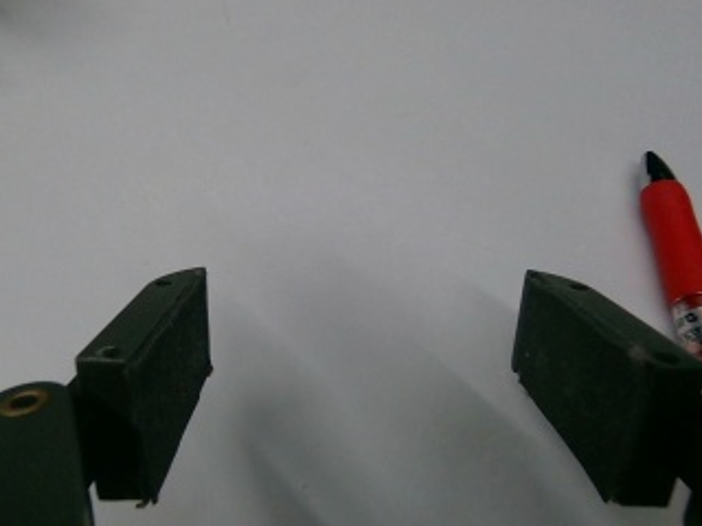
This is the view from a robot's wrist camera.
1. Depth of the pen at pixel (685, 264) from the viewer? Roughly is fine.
roughly 0.12 metres
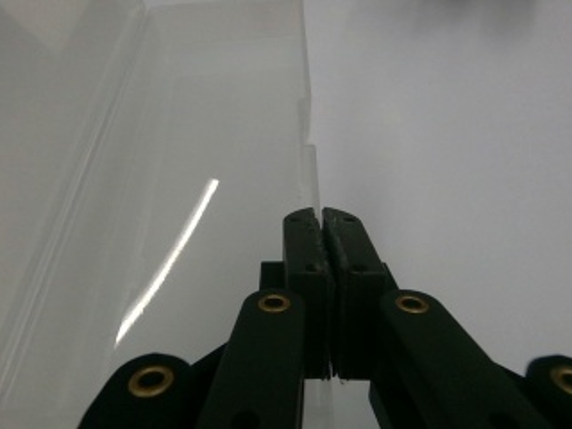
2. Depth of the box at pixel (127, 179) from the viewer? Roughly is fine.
roughly 0.21 metres
